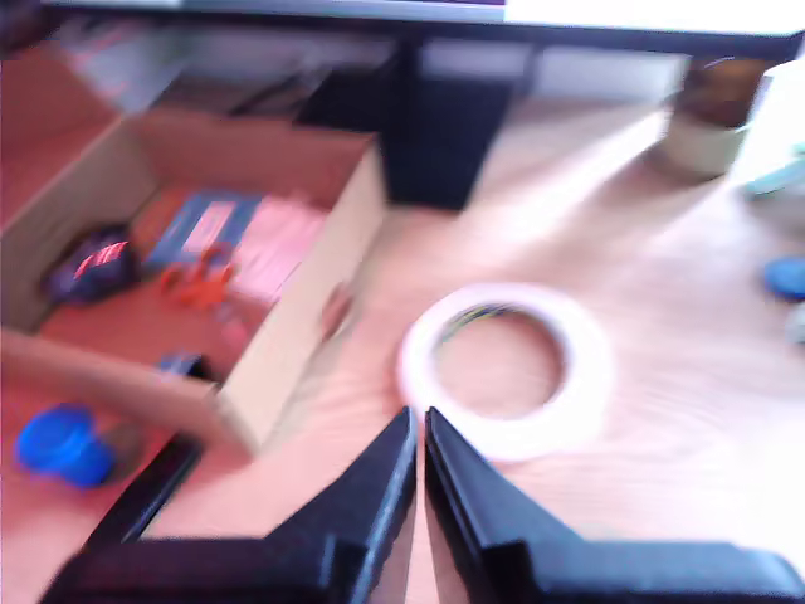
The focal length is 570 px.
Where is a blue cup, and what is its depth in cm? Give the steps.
Position in the image: (57, 443)
Edges: (58, 474), (80, 406)
Apparent size = sqrt((80 - 58)**2 + (474 - 406)**2) = 71 px
Actual size ~ 3.5 cm
Distance from the camera = focal length * actual size / apparent size = 570 * 3.5 / 71 = 28.1 cm
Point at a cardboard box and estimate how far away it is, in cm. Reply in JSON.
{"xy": [82, 164], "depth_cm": 40.6}
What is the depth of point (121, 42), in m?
0.54
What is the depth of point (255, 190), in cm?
45.1
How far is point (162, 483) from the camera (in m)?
0.30
